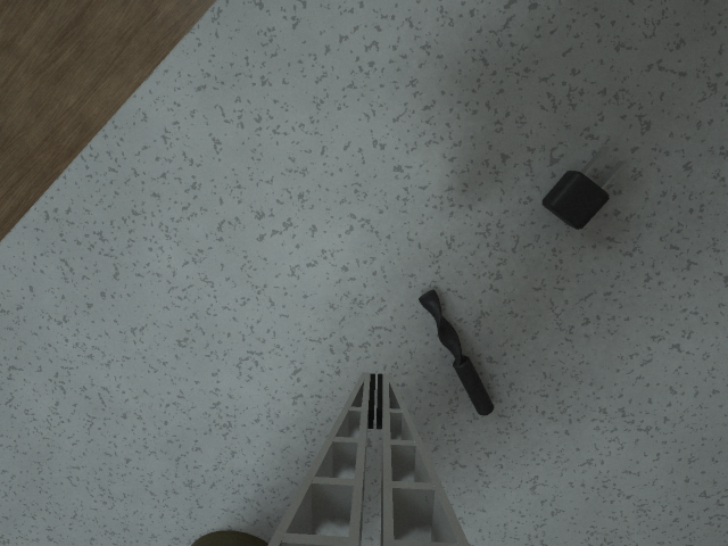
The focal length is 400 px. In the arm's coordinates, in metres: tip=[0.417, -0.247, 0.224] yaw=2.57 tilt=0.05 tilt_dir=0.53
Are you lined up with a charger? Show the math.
Charger: at (580, 193)
Where the gripper would land: (384, 272)
Gap right in the picture ≈ 0.103 m
Gap up in the picture ≈ 0.054 m
Picture right, in the arm's axes = (cos(yaw), sin(yaw)) = (cos(2.57), sin(2.57)) = (-0.841, 0.541)
Picture up, in the arm's axes = (-sin(yaw), cos(yaw)) = (-0.541, -0.841)
Move = gap right × picture right + gap up × picture up = 0.103 × (-0.841, 0.541) + 0.054 × (-0.541, -0.841) = (-0.116, 0.010) m
New position = tip + move = (0.417, -0.247) + (-0.116, 0.010) = (0.301, -0.237) m
Distance to move = √((-0.116)² + 0.010²) = 0.116 m
Lined up (within 0.02 m)? 0.116 ≥ 0.02, so no
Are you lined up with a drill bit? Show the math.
Drill bit: at (460, 361)
Where the gripper would land: (384, 272)
Gap right in the picture ≈ 0.051 m
Gap up in the picture ≈ -0.053 m
Picture right, in the arm's axes = (cos(yaw), sin(yaw)) = (cos(2.57), sin(2.57)) = (-0.841, 0.541)
Picture up, in the arm's axes = (-sin(yaw), cos(yaw)) = (-0.541, -0.841)
Move = gap right × picture right + gap up × picture up = 0.051 × (-0.841, 0.541) + (-0.053) × (-0.541, -0.841) = (-0.014, 0.072) m
New position = tip + move = (0.417, -0.247) + (-0.014, 0.072) = (0.403, -0.175) m
Distance to move = √((-0.014)² + 0.072²) = 0.073 m
Lined up (within 0.02 m)? 0.073 ≥ 0.02, so no
